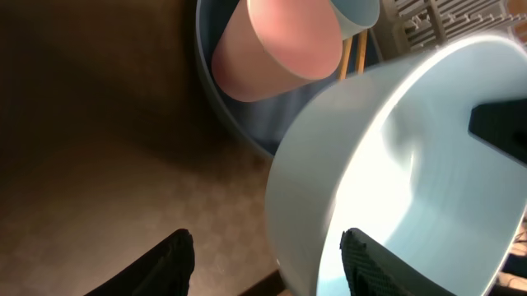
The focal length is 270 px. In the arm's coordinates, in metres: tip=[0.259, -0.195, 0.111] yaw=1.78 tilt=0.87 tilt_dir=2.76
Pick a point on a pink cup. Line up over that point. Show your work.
Pink cup: pixel (278, 49)
Where the gripper would land: (262, 242)
Offset right in the picture ≈ 0.027 m
Offset up in the picture ≈ 0.102 m
Picture right, in the arm's axes = (cos(yaw), sin(yaw)) = (cos(1.78), sin(1.78)) = (-0.208, 0.978)
Picture up, in the arm's axes = (-sin(yaw), cos(yaw)) = (-0.978, -0.208)
Move = offset right × picture right + offset up × picture up = 0.027 × (-0.208, 0.978) + 0.102 × (-0.978, -0.208) = (-0.105, 0.005) m
Target = tip + move = (0.259, -0.195) + (-0.105, 0.005) = (0.154, -0.190) m
Length of the move = √((-0.105)² + 0.005²) = 0.105 m
Lined up before the move (within 0.02 m)? 0.105 ≥ 0.02, so no
